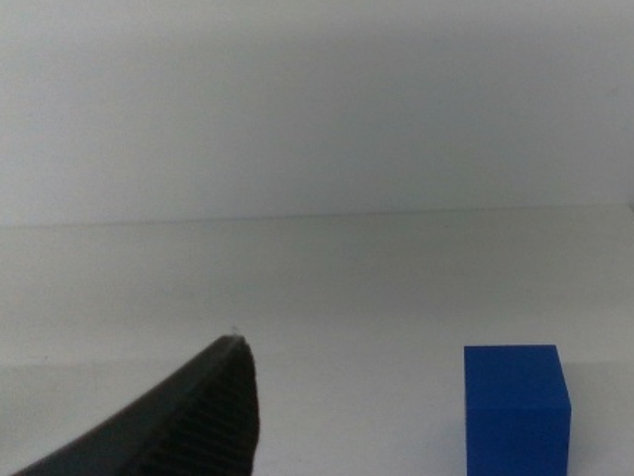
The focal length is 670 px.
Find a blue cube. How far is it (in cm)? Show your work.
Position in the image: (518, 394)
Edges: (465, 412), (570, 409)
Size in pixels = √((570 - 465)² + (412 - 409)²) = 105 px
Actual size ≈ 4.9 cm
Distance = focal length × actual size / size in pixels = 670 × 4.9 / 105 = 31.3 cm
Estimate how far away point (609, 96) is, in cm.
62.3
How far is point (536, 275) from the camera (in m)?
0.54
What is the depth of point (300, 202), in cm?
66.2
